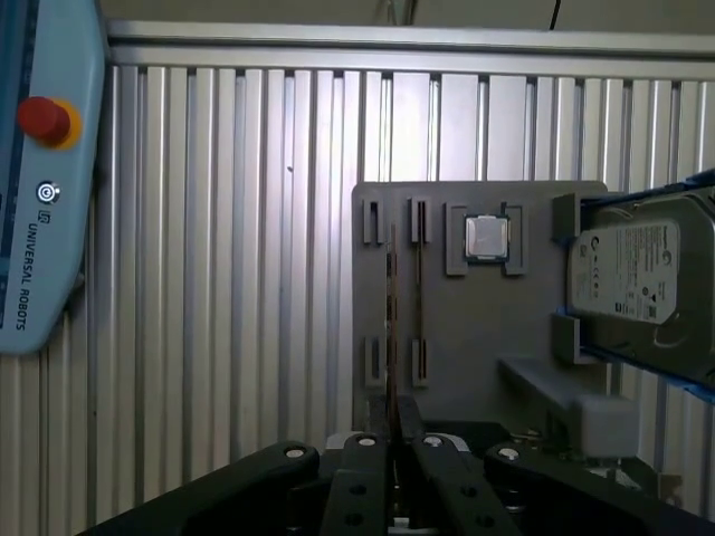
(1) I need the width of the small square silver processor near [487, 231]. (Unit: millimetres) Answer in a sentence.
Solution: The small square silver processor near [487, 231] measures 33 millimetres across.
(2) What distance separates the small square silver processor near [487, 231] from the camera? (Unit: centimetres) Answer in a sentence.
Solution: The small square silver processor near [487, 231] has a depth from the camera of 33.9 centimetres.
